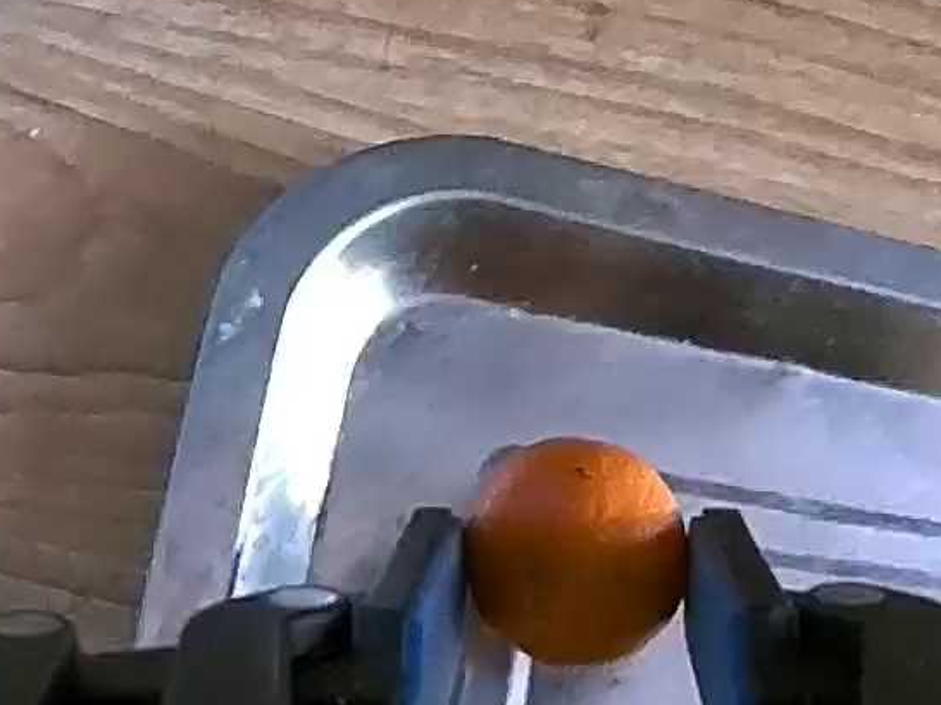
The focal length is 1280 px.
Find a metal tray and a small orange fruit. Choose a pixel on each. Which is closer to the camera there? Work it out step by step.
Metal tray: pixel (290, 318), depth ≈ 17.8 cm
Small orange fruit: pixel (574, 550), depth ≈ 13.5 cm
Depths: 13.5 < 17.8
Answer: small orange fruit
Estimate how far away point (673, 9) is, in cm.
23.4
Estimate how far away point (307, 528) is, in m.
0.18
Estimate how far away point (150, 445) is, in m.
0.18
